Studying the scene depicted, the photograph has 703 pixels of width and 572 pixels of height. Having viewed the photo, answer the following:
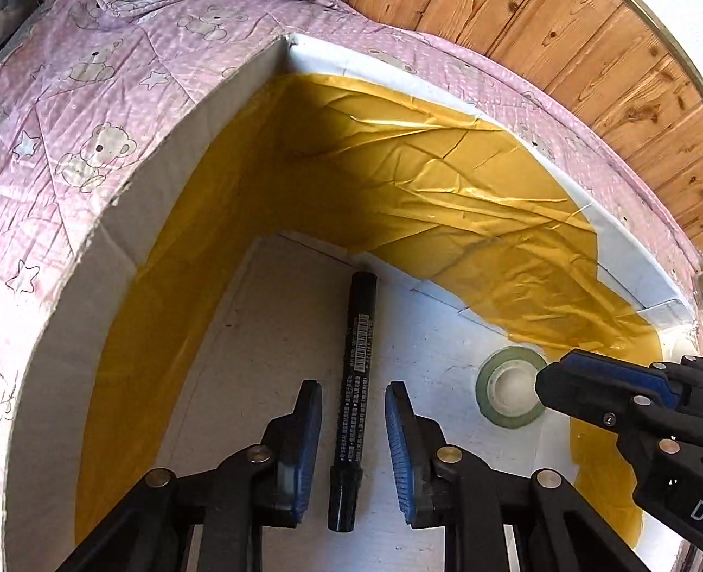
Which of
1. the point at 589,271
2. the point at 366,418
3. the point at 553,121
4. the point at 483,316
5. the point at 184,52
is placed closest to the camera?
the point at 589,271

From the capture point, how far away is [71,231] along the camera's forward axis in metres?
0.15

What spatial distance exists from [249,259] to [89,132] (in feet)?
0.57

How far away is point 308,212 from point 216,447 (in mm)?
119

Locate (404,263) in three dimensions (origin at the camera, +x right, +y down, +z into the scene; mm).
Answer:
(26, -11, 165)

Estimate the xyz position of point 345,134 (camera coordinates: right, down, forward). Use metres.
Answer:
(-0.002, -0.051, 0.104)

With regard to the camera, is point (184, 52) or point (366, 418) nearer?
point (366, 418)

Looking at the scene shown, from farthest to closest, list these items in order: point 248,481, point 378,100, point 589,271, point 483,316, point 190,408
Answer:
point 483,316 → point 190,408 → point 589,271 → point 378,100 → point 248,481

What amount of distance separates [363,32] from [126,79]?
0.25 meters

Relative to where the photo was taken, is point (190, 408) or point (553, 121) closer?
point (190, 408)

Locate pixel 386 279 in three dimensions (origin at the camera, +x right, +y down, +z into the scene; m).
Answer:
(0.020, -0.004, 0.186)

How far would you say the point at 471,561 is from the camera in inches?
1.55

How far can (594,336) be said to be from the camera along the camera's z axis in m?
0.15

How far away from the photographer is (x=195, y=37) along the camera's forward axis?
0.22m

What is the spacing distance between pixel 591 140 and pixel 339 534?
53.0cm

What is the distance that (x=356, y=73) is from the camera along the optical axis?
0.08 meters

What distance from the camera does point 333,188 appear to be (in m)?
0.13

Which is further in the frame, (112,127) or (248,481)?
(112,127)

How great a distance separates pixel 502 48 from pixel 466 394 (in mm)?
398

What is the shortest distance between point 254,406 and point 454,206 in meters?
0.12

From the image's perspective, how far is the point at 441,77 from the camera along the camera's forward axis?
289 mm

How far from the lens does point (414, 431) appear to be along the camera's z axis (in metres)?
0.09

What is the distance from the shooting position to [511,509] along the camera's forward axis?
56 mm
